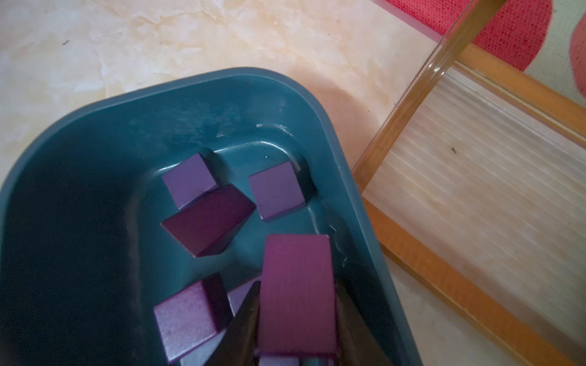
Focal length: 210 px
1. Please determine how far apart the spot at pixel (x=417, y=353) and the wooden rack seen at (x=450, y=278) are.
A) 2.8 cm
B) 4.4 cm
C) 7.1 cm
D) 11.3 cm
C)
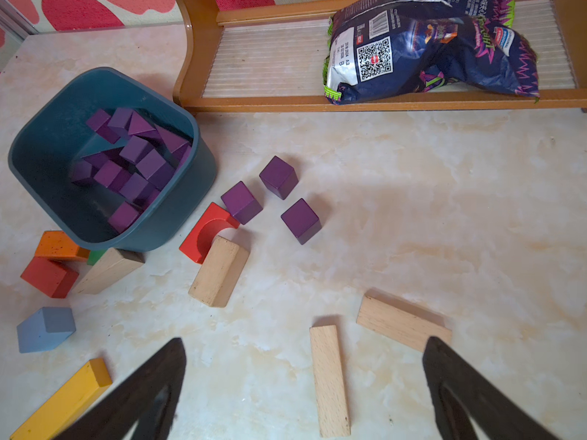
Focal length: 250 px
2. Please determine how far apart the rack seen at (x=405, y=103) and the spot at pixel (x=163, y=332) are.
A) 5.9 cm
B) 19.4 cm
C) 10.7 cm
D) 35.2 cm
D)
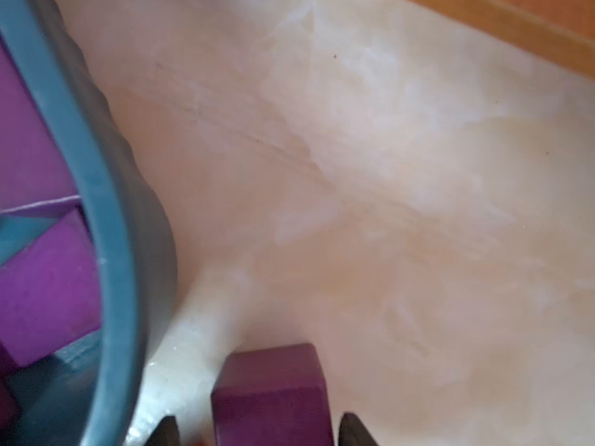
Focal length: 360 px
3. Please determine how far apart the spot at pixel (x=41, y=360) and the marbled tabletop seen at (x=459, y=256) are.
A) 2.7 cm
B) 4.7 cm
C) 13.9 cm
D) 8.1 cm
C)
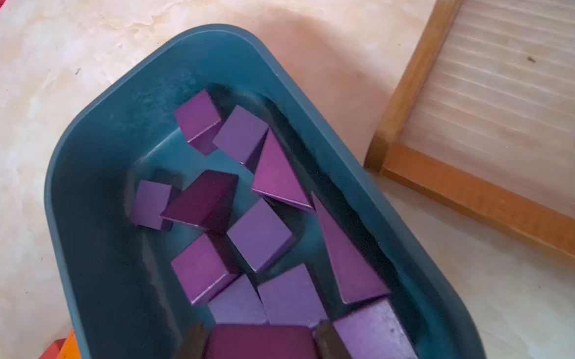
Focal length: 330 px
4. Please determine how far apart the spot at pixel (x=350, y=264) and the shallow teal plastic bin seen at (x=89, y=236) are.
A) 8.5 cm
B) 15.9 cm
B)
